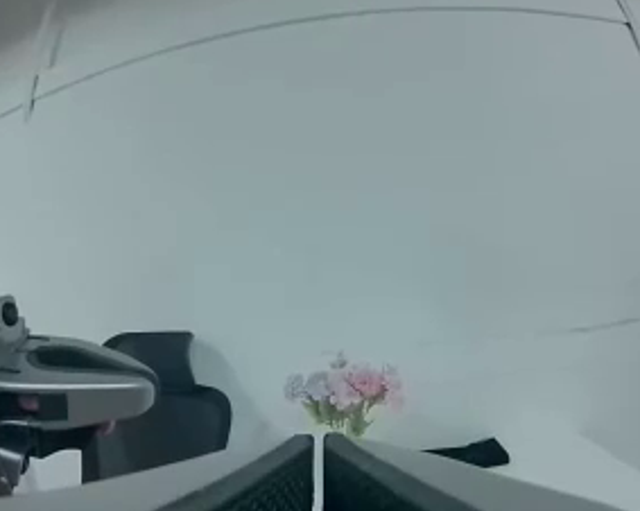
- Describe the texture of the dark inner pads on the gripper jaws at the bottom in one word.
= textured
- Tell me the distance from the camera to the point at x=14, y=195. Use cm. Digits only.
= 105.5
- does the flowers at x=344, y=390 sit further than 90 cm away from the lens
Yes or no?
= no
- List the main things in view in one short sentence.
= A bunch of flowers, a dark chair, a grey robot arm part, a black object and gripper jaws are in view against a pale wall.
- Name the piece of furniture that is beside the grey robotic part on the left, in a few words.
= a dark chair
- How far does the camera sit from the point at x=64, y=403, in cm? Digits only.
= 17.1
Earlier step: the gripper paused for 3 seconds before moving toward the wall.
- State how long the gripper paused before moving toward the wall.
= 3 seconds
